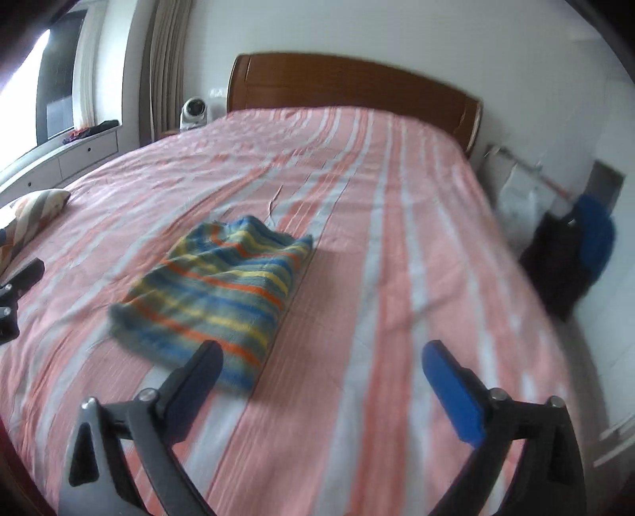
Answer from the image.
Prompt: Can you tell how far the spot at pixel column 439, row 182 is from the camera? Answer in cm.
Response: 92.4 centimetres

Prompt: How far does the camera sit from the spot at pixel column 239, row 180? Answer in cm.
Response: 54.2 centimetres

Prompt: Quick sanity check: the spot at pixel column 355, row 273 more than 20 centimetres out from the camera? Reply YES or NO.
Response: YES

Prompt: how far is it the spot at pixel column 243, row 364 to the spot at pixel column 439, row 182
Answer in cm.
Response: 104.0 centimetres

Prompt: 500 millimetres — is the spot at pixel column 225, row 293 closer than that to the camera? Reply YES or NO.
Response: YES

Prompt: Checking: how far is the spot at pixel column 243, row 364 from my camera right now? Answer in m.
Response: 0.207 metres

